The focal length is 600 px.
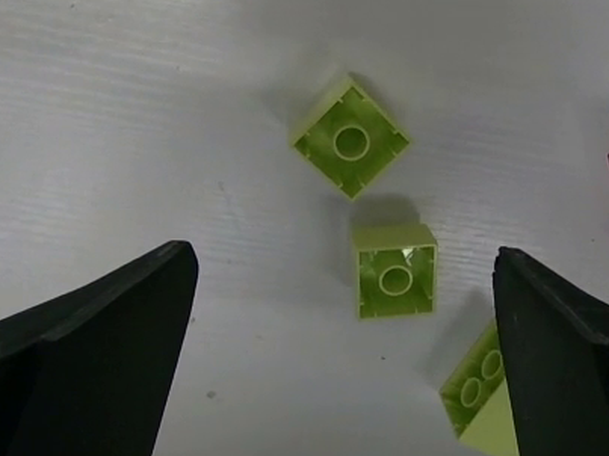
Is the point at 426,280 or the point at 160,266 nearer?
the point at 160,266

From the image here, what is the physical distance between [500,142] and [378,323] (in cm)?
9.4

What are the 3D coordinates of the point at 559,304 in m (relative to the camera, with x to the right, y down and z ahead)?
(0.043, 0.013, 0.098)

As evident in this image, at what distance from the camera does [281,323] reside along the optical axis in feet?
0.85

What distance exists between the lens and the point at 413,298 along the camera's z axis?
0.23m

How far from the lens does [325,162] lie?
0.698 feet

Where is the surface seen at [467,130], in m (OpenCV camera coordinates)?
(0.064, -0.038, 0.226)

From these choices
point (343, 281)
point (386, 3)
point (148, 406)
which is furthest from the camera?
point (343, 281)

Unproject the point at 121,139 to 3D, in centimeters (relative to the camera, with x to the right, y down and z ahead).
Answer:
(-6.7, -3.3, 22.3)

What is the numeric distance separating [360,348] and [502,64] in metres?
0.14

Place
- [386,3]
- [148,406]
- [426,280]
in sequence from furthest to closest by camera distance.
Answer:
[426,280] → [386,3] → [148,406]

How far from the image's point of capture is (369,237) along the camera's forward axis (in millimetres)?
230

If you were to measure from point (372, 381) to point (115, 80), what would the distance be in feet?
0.55

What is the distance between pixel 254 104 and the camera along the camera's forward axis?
219 millimetres

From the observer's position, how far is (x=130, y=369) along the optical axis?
0.11 m

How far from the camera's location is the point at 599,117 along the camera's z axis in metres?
0.23

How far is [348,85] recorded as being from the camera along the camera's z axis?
0.20 metres

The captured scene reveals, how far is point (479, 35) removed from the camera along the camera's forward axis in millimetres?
211

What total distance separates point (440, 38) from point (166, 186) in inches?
4.59

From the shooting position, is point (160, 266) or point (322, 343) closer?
point (160, 266)

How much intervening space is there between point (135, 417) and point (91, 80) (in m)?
0.14

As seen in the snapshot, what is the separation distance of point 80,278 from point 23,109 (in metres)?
0.07

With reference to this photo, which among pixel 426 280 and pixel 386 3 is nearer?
pixel 386 3
